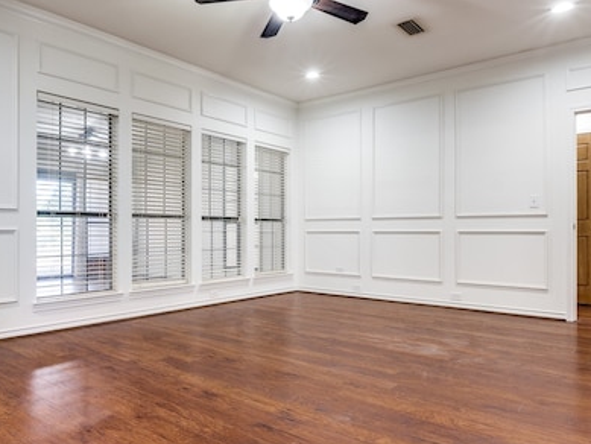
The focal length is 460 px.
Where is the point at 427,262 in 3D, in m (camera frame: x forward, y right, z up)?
(5.86, 1.61, -0.50)

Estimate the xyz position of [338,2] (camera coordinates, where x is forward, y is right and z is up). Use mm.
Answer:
(3621, 314, 1700)

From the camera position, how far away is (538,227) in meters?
5.17

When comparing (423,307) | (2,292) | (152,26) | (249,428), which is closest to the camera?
(249,428)

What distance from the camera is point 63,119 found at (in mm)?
4129

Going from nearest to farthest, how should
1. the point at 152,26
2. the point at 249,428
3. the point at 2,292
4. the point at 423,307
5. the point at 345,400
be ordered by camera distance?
the point at 249,428
the point at 345,400
the point at 2,292
the point at 152,26
the point at 423,307

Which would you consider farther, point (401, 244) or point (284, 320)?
point (401, 244)

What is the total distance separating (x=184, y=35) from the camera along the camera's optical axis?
4.48 meters

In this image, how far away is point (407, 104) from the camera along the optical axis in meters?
6.07

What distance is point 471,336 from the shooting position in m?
4.10

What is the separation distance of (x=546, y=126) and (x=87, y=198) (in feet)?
15.8

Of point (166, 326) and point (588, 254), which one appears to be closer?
point (166, 326)

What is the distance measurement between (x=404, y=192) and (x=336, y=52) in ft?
6.63

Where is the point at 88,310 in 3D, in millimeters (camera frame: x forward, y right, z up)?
(4258, -2007, -861)

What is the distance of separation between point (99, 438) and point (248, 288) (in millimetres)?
4259

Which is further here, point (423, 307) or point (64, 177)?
point (423, 307)

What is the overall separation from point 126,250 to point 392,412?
3213 mm

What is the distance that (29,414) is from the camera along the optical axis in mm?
2134

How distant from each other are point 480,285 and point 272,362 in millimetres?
3245

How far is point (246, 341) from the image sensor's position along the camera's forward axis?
3.76 m

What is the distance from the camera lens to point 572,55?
504 centimetres

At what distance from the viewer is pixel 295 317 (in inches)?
193

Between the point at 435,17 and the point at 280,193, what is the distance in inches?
132
